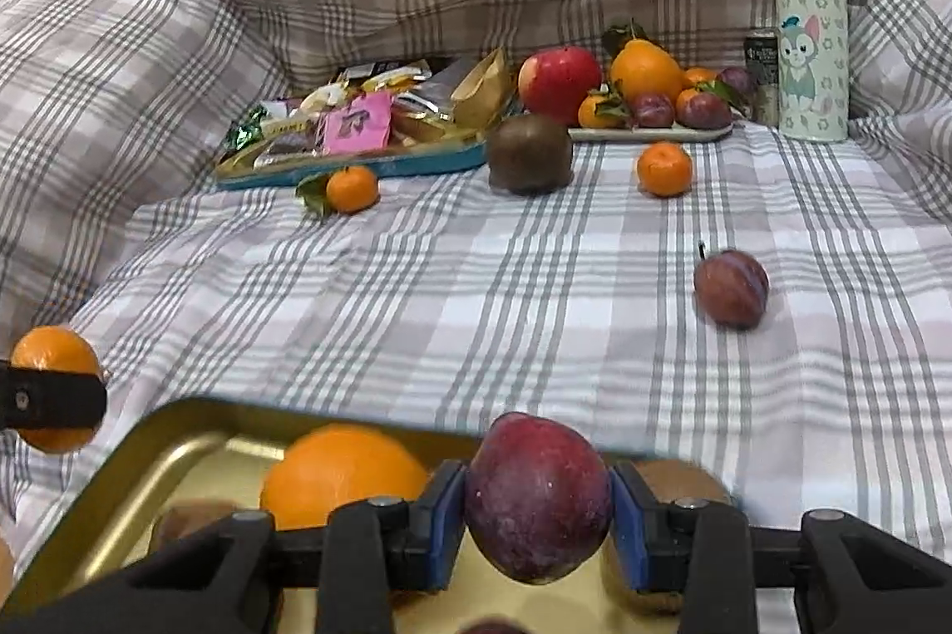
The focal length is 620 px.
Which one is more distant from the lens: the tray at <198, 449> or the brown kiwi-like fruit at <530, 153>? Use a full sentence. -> Depth comparison of the tray at <198, 449> and the brown kiwi-like fruit at <530, 153>: the farther is the brown kiwi-like fruit.
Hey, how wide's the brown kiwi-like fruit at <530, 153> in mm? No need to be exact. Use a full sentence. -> The real width of the brown kiwi-like fruit at <530, 153> is roughly 64 mm.
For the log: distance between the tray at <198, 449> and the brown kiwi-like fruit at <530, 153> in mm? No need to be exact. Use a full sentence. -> The distance separating the tray at <198, 449> and the brown kiwi-like fruit at <530, 153> is roughly 303 mm.
